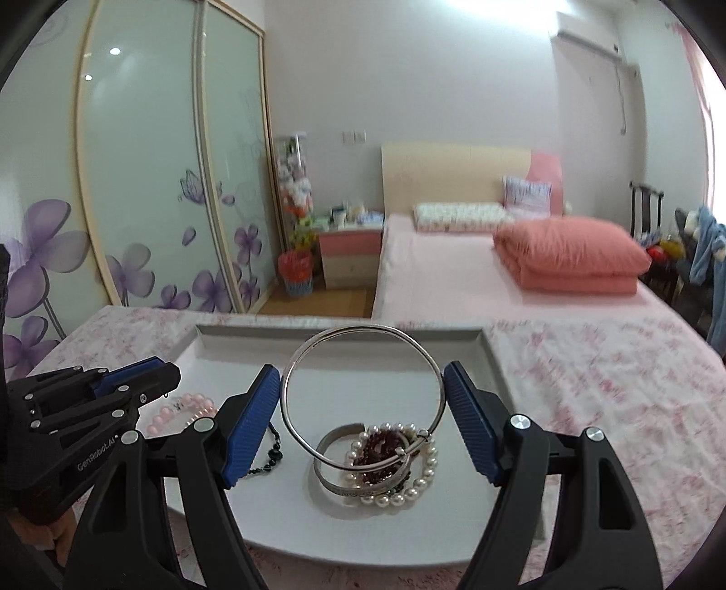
Input: Report the depth value at pixel 564,149. Give it in feet.
Output: 5.4 feet
Input: camera to pixel 558,396 distance pls
Give it in feet.
Output: 0.7 feet
Input: Please tell me whether pixel 361,395 or pixel 357,105 is farther from the camera.
Output: pixel 357,105
Input: Estimate how far from the lens pixel 458,91 is. Give it in feet.
Output: 5.3 feet
